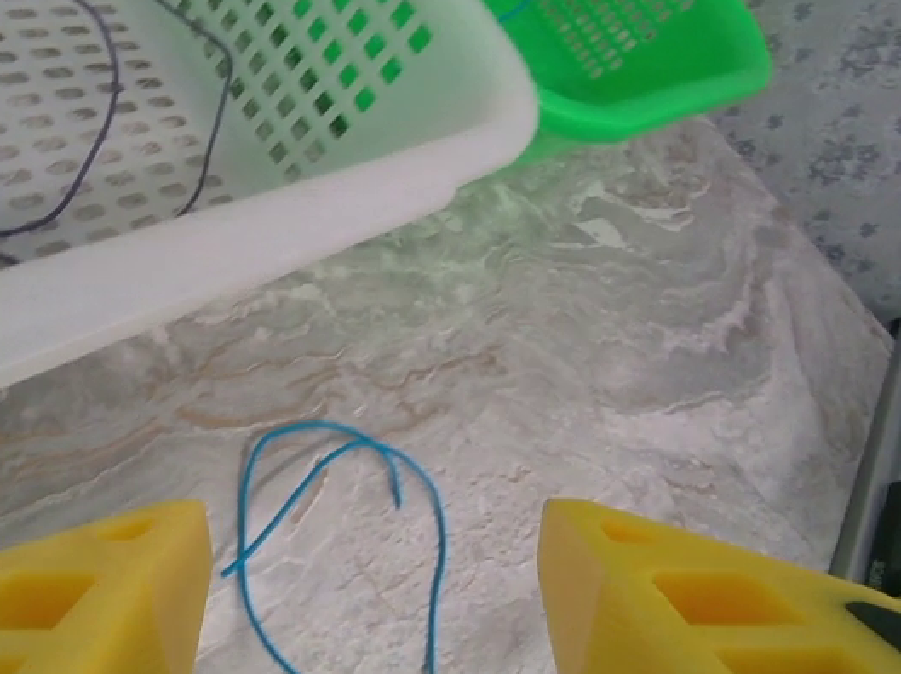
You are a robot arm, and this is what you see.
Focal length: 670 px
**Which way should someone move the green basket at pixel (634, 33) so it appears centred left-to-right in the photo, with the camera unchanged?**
Left.

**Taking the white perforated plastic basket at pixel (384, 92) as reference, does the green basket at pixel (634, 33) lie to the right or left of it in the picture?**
Right.

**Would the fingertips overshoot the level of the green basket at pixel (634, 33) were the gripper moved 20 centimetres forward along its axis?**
No.

